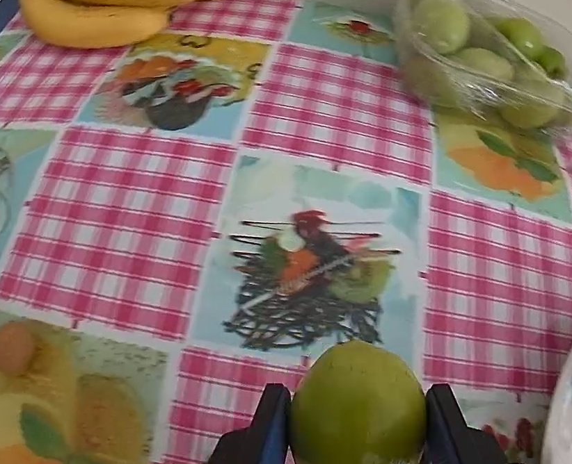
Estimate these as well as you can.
Is point column 497, row 178 in excess of 0.5 metres from the lens?
A. No
B. Yes
A
Checking: how far is point column 303, row 333 from my camera right now?
A. 0.122 metres
B. 0.213 metres
B
Which is nearer to us in this shot, point column 91, row 48 or point column 113, row 180?
A. point column 91, row 48
B. point column 113, row 180
B
Point column 465, row 450 and point column 452, row 211: which of them is farther from the lens?
A. point column 452, row 211
B. point column 465, row 450
A
Tell me the distance from the camera to point column 118, row 227.
A. 0.122 metres
B. 0.234 metres
C. 0.447 metres
B
